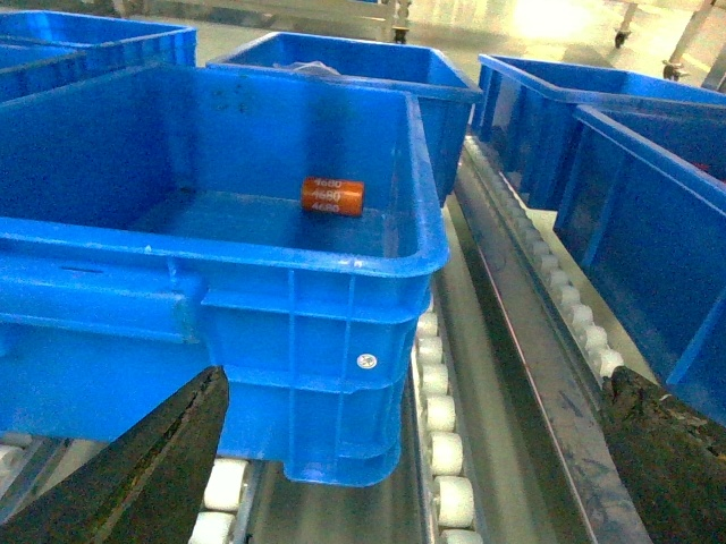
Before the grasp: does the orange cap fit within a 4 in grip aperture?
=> yes
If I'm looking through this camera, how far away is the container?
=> 7.5 in
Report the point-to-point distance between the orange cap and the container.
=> 15.6 in
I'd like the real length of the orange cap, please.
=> 3.1 in
